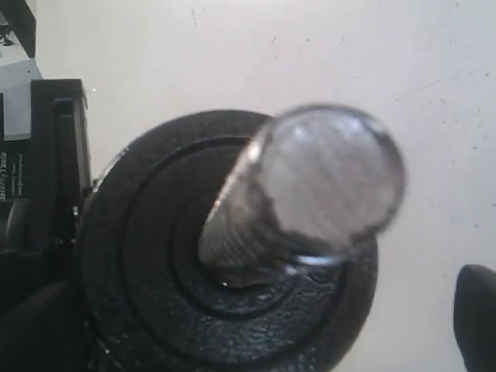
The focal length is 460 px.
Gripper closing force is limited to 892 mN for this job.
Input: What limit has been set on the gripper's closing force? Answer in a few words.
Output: 892 mN
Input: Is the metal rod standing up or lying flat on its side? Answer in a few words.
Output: Standing up
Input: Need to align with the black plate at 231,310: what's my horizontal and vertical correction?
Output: I'd say 0.5 centimetres to the left and 1.6 centimetres up.
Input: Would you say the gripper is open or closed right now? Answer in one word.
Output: Open
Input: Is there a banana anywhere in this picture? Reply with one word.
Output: No
